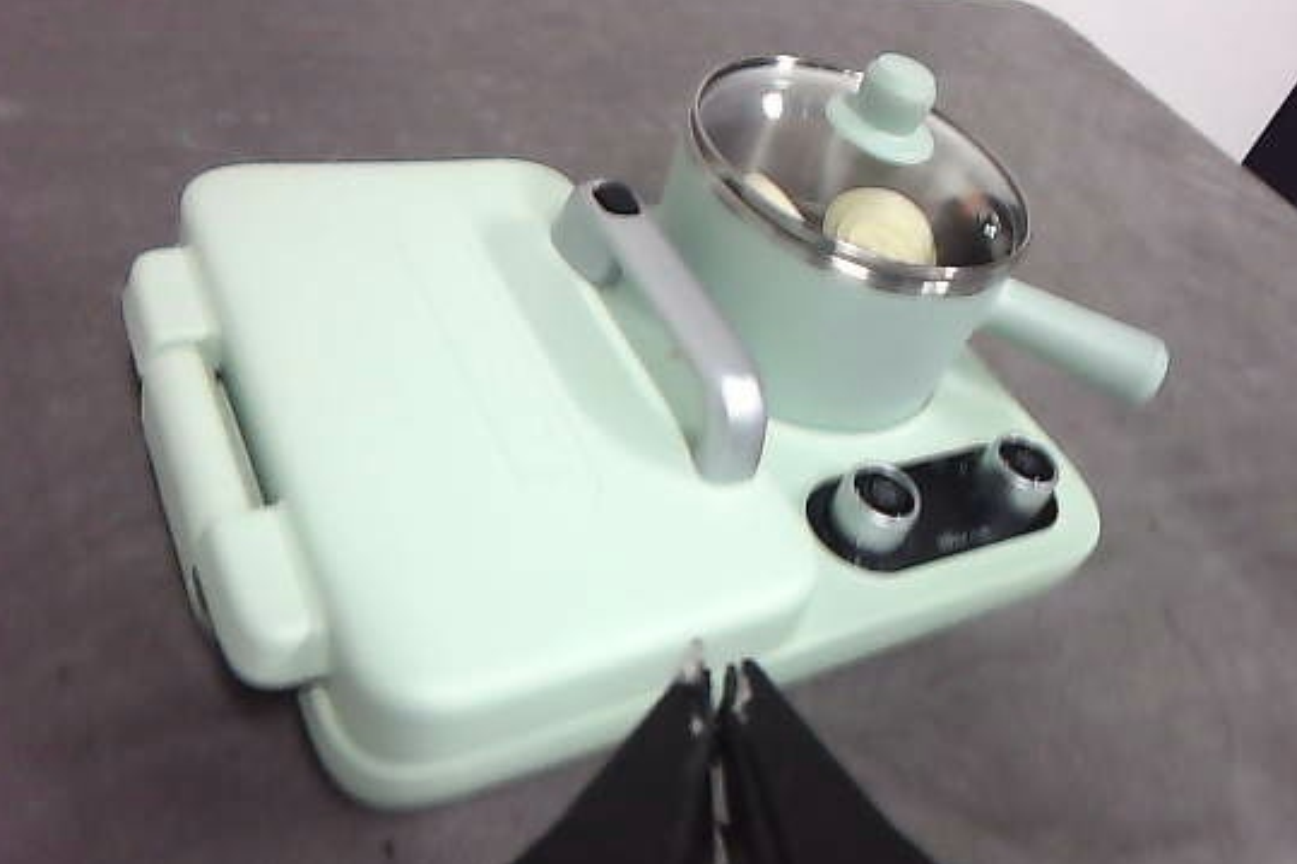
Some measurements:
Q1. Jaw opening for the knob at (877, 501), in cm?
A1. 3.7 centimeters.

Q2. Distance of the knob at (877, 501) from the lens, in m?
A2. 0.438 meters.

